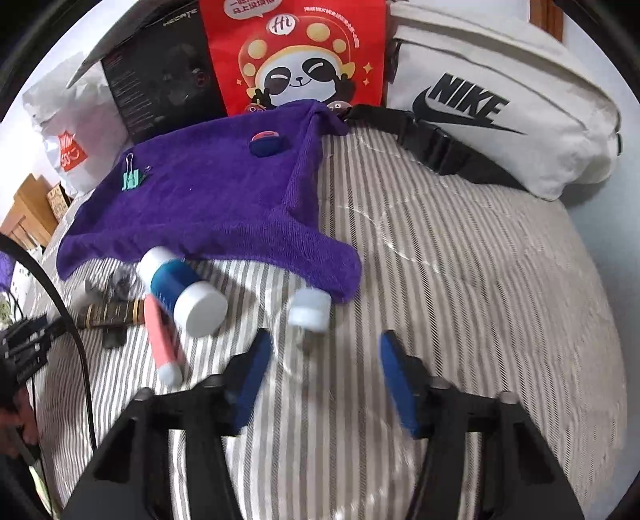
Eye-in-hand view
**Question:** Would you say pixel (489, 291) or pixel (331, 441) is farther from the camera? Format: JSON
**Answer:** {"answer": "pixel (489, 291)"}

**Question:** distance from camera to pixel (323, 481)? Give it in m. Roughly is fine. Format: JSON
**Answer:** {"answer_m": 0.10}

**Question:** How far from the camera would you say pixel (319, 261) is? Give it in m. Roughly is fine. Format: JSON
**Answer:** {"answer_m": 0.15}

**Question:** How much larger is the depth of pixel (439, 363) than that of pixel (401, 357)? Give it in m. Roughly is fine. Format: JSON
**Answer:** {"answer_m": 0.04}

